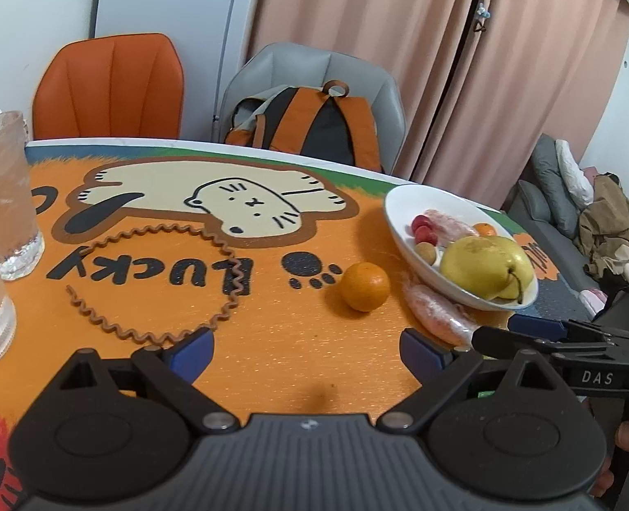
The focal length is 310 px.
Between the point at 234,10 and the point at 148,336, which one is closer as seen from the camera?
the point at 148,336

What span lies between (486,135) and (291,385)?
1.86 metres

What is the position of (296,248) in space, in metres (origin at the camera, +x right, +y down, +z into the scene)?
(-0.017, -0.007, 0.288)

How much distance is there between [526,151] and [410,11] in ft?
3.98

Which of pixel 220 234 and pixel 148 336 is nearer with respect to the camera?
pixel 148 336

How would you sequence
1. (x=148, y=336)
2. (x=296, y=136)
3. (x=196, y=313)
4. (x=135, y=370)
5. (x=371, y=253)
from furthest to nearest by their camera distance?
(x=296, y=136) → (x=371, y=253) → (x=196, y=313) → (x=148, y=336) → (x=135, y=370)

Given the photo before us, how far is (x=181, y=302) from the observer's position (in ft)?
0.69

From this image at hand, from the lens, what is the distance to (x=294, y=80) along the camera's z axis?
2.370 ft

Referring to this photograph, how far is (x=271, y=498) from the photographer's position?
0.126ft

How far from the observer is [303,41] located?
3.834 feet

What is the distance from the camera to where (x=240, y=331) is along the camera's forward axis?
0.21 metres

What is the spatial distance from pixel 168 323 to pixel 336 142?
57.8 cm

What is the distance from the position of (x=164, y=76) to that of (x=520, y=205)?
7.024ft

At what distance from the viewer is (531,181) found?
1761mm

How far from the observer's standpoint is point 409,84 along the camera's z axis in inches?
52.40

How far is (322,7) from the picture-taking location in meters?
1.05

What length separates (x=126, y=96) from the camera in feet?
2.30

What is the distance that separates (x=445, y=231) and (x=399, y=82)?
4.405 ft

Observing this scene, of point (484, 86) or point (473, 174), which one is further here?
point (473, 174)

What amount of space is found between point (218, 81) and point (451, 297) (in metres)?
0.96

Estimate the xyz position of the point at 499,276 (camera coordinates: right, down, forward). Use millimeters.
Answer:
(155, 17, 221)

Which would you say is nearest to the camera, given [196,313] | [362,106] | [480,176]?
[196,313]

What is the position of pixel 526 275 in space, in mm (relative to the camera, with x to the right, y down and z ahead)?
(223, 20, 264)
